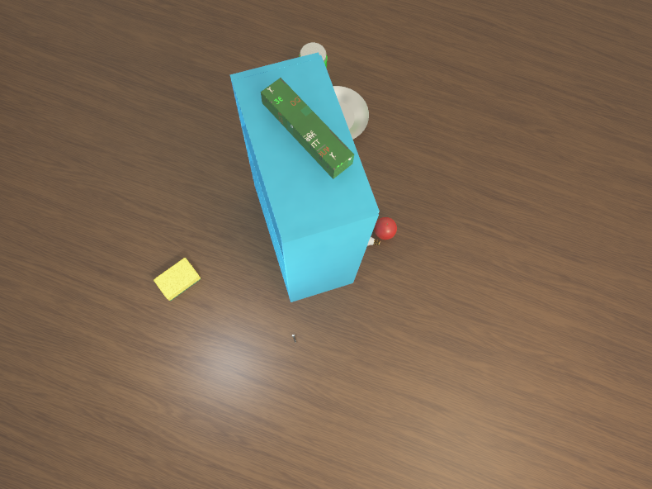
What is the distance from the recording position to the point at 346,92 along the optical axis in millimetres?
1648

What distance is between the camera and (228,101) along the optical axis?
5.403ft

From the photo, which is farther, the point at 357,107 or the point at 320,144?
the point at 357,107

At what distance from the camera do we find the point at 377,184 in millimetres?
1586

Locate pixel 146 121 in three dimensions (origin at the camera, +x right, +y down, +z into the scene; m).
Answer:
(-0.529, -0.361, 1.617)

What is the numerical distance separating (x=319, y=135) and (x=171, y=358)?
76.9 centimetres

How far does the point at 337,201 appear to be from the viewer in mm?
984

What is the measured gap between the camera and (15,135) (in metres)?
1.590

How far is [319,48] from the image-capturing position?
5.190ft

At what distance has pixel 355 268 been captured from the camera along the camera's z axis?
4.362 feet

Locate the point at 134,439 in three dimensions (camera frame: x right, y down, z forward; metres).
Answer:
(-0.477, 0.483, 1.364)

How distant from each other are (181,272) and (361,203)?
664 mm

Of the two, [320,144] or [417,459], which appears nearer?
[320,144]

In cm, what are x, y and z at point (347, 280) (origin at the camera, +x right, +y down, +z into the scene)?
(5.7, 9.4, 144.3)

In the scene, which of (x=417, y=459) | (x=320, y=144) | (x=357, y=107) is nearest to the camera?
(x=320, y=144)

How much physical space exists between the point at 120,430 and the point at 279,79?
948 mm

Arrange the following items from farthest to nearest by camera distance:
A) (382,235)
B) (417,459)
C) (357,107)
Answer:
(357,107) → (382,235) → (417,459)

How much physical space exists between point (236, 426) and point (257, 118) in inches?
30.88

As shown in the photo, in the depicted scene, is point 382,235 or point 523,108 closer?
point 382,235

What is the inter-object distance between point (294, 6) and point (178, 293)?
0.982 m

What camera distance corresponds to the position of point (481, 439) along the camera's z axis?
4.573 ft

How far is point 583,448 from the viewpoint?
4.580 feet

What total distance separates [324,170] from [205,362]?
684mm
